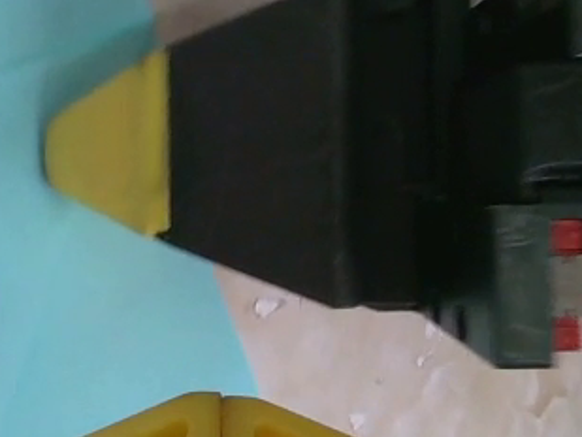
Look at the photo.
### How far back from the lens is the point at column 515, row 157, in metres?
Around 0.111 metres

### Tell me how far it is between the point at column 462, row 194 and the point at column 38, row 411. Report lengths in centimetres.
Around 9.7 centimetres

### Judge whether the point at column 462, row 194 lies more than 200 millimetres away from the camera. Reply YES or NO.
NO

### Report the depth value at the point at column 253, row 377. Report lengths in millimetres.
Around 202 millimetres

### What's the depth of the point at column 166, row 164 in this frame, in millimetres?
Around 130 millimetres

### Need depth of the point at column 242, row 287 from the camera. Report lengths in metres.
Around 0.199 metres

